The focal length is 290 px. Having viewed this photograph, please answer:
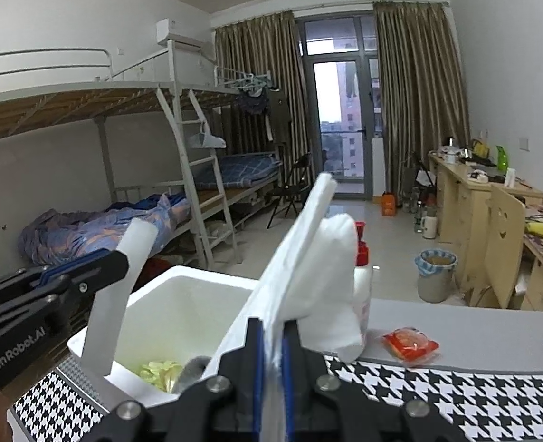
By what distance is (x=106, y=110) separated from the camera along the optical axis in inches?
82.12

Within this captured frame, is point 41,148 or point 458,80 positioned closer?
point 41,148

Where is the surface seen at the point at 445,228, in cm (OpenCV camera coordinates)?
(157.2, 2.9, 230.9)

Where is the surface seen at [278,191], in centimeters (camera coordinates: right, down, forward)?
(8.2, -34.0, 336.0)

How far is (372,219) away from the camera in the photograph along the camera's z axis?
3.168 metres

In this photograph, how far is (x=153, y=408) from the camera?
6.5 centimetres

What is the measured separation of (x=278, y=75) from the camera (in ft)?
11.856

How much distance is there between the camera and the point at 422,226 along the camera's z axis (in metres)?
2.596

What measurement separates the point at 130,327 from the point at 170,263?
2034 mm

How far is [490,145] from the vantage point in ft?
7.156

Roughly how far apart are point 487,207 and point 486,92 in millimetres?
1666

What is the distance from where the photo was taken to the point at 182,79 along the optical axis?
3.340 meters

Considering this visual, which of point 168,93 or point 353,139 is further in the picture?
point 353,139

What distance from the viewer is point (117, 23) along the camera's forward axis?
2244 millimetres

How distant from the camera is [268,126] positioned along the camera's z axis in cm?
346.8

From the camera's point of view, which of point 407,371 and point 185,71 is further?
point 185,71

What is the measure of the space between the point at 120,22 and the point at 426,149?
151.51 inches

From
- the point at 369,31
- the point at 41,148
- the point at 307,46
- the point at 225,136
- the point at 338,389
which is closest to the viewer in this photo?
the point at 338,389

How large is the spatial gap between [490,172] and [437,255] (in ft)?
3.034

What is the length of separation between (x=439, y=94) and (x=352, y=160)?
152.9 cm

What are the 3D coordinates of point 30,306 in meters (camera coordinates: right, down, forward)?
(-0.102, 0.032, 0.087)

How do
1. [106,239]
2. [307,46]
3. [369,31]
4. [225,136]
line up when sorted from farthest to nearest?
[225,136]
[307,46]
[369,31]
[106,239]

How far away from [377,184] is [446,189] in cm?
153.8
